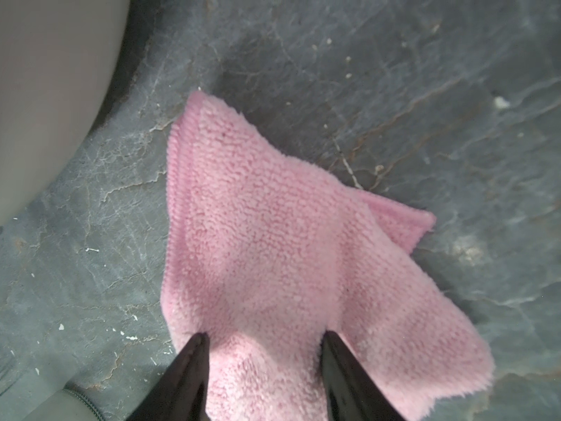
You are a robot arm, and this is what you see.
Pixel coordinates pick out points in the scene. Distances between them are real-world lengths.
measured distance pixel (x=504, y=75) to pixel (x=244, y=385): 14cm.
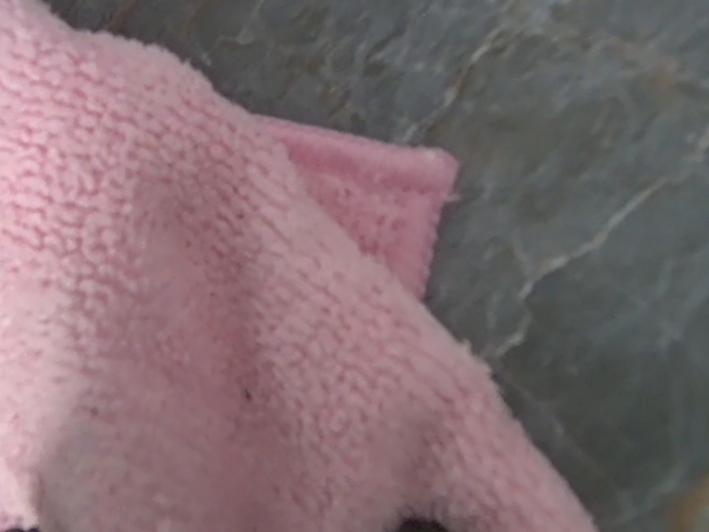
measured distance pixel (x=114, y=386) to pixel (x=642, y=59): 8cm.
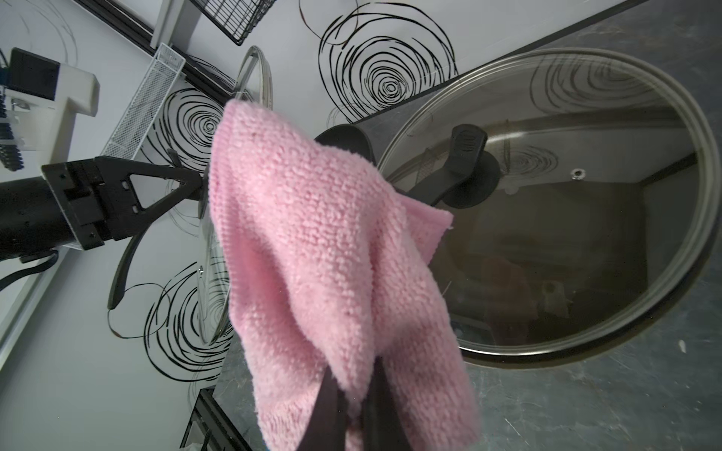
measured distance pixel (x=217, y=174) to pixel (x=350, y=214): 5cm.
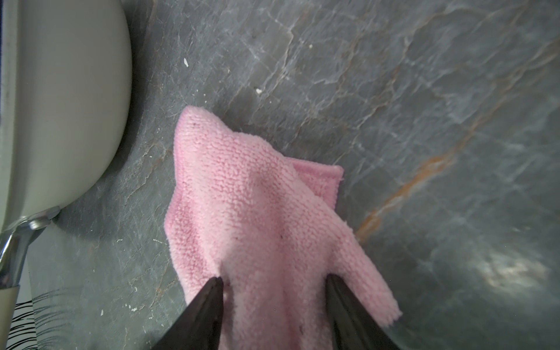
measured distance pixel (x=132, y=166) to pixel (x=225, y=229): 18cm.
